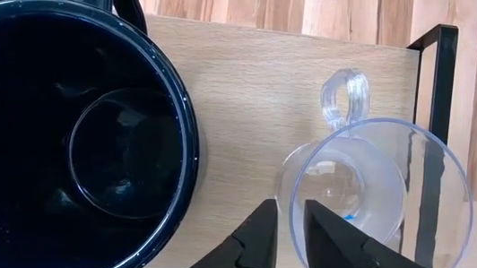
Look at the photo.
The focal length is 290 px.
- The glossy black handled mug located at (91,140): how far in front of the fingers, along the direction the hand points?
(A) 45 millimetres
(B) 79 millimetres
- (B)
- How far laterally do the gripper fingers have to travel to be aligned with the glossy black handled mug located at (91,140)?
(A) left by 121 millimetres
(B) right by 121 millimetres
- (A)
